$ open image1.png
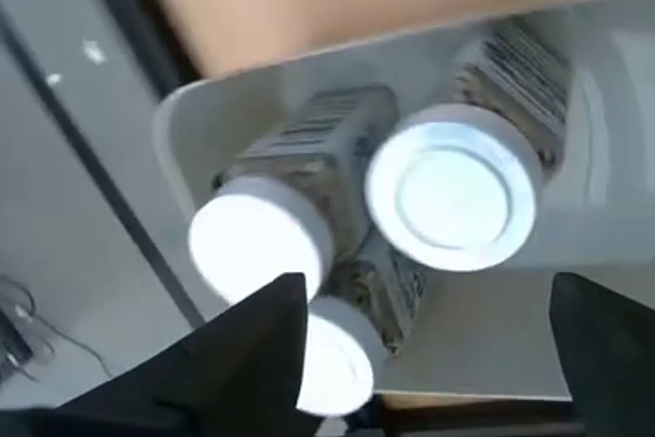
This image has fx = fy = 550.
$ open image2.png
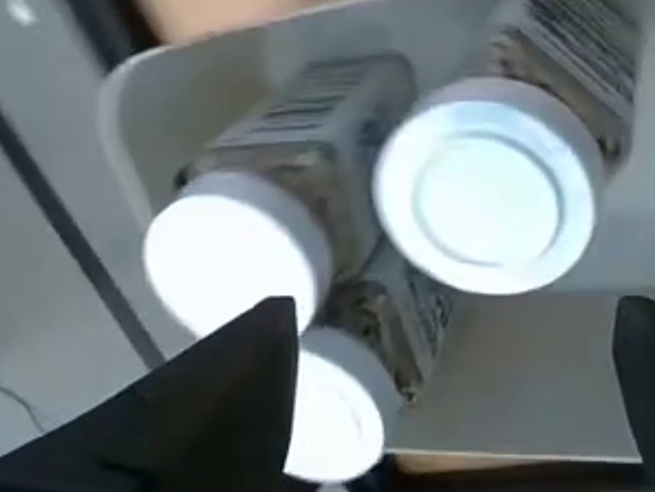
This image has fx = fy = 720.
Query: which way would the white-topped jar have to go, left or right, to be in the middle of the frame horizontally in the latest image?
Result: left
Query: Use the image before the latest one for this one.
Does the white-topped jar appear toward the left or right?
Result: right
